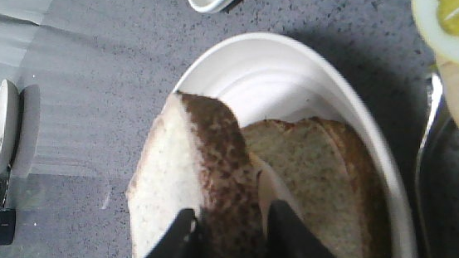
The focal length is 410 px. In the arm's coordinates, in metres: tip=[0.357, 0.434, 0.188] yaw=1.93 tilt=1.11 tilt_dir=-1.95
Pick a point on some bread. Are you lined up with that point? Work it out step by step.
Bread: pixel (319, 156)
Going straight down, the gripper lands at: (356, 236)
Error right in the picture ≈ -0.012 m
Error up in the picture ≈ 0.030 m
Picture right, in the arm's axes = (cos(yaw), sin(yaw)) = (cos(1.93), sin(1.93)) = (-0.352, 0.936)
Picture up, in the arm's axes = (-sin(yaw), cos(yaw)) = (-0.936, -0.352)
Move = error right * picture right + error up * picture up = -0.012 * (-0.352, 0.936) + 0.030 * (-0.936, -0.352) = (-0.024, -0.022) m
New position = tip + move = (0.357, 0.434) + (-0.024, -0.022) = (0.333, 0.412) m
Distance to move = sqrt((-0.024)^2 + (-0.022)^2) = 0.033 m
Lined up (within 0.02 m)? 0.033 >= 0.02, so no
